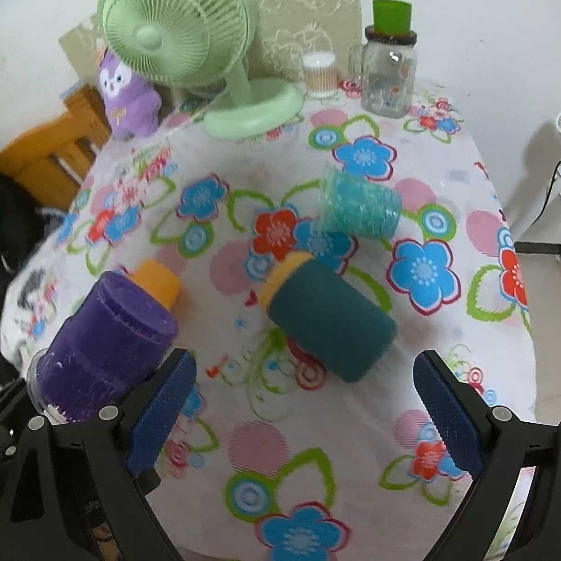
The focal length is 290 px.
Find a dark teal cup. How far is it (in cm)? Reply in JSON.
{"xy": [328, 323], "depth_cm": 21.7}
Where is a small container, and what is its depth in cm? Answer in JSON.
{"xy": [319, 75], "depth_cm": 38.5}
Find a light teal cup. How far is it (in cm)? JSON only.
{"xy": [361, 209], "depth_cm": 25.6}
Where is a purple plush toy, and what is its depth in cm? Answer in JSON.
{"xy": [128, 94], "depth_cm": 37.5}
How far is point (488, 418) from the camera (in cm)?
6.4
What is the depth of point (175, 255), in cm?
32.5
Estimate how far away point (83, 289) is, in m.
0.328
